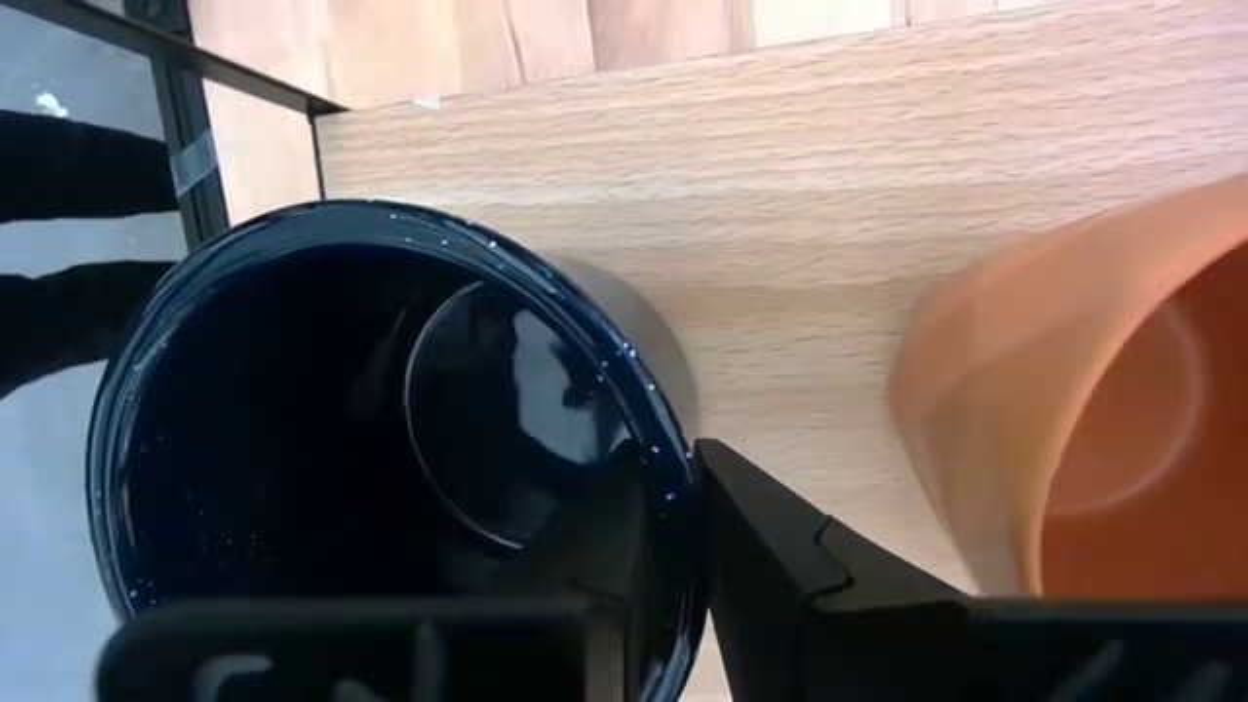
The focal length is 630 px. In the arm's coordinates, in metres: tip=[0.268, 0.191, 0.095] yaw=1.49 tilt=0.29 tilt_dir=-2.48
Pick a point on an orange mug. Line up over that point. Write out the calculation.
Orange mug: pixel (1112, 429)
Spot straight below the gripper: (706, 391)
Offset right in the image ≈ 0.095 m
Offset up in the image ≈ -0.004 m
Image right, in the arm's axes = (cos(yaw), sin(yaw)) = (cos(1.49), sin(1.49)) = (0.081, 0.997)
Image up, in the arm's axes = (-sin(yaw), cos(yaw)) = (-0.997, 0.081)
Move = offset right × image right + offset up × image up = 0.095 × (0.081, 0.997) + (-0.004) × (-0.997, 0.081) = (0.012, 0.094) m
New position = tip + move = (0.268, 0.191) + (0.012, 0.094) = (0.280, 0.285) m
Length of the move = √(0.012² + 0.094²) = 0.095 m
Already lined up (within 0.02 m)? 0.095 ≥ 0.02, so no
